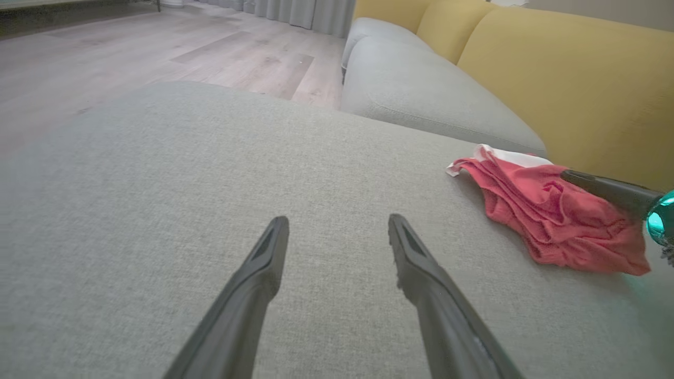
Q1. Can you tell how much farther the camera is from the point at (163, 322) than from the point at (247, 272) (centimetres)?
A1. 7.4 cm

Q2. What's the camera depth reading for the yellow backrest @ (553, 69) (centimetres)?
A2. 80.8 cm

Q3. Need depth of the point at (272, 82) from the camera. Give it in centimetres.
A3. 153.8 cm

